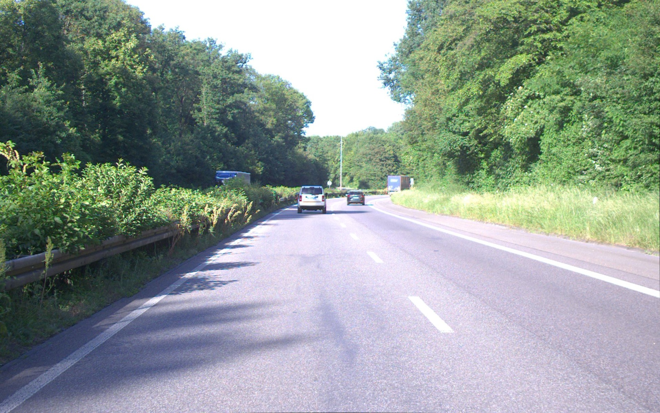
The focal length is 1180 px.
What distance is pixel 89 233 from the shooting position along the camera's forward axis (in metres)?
14.7

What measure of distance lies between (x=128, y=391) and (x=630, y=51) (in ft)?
132

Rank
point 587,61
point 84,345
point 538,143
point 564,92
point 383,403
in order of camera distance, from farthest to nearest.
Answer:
1. point 538,143
2. point 564,92
3. point 587,61
4. point 84,345
5. point 383,403

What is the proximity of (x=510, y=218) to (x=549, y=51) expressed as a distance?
46.7 feet

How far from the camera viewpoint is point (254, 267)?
22.6 m

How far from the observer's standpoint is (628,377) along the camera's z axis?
31.8 ft

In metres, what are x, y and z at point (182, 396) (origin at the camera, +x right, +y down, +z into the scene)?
(-1.07, 1.42, 8.64)

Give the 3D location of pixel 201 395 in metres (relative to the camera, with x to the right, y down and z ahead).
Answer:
(-0.93, 1.42, 8.69)

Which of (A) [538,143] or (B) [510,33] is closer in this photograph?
(B) [510,33]

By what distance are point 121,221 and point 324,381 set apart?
8.59m

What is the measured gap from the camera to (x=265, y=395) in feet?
28.5

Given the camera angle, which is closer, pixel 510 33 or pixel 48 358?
pixel 48 358

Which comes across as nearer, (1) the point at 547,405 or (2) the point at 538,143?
(1) the point at 547,405

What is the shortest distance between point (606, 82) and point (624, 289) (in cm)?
2906

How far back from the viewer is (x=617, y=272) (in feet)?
71.3

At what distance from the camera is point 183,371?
9771 mm

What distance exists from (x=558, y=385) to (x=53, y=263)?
681cm

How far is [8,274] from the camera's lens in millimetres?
10919

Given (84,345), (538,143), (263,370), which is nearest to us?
(263,370)

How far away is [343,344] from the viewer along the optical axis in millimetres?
11430

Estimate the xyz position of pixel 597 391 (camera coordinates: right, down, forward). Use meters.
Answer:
(2.06, 1.43, 8.98)

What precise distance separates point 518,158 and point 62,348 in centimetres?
5895

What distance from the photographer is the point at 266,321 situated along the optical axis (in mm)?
13654
